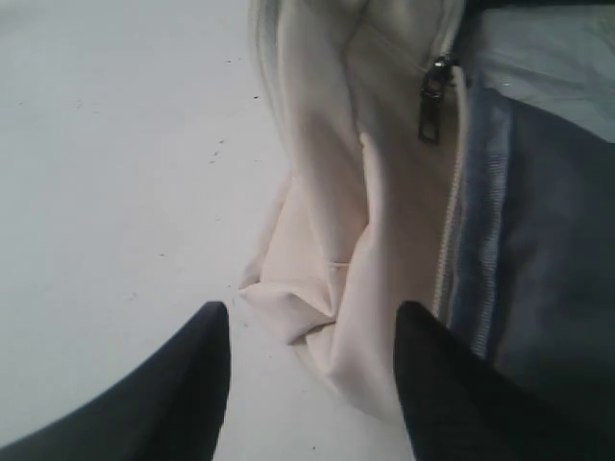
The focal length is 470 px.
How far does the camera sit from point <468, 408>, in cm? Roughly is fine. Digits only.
7

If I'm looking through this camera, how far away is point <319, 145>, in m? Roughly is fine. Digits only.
0.18

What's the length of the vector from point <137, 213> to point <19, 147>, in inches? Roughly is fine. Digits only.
6

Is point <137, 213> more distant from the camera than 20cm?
Yes.

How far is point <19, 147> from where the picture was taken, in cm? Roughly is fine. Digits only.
41

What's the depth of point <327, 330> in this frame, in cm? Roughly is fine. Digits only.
21

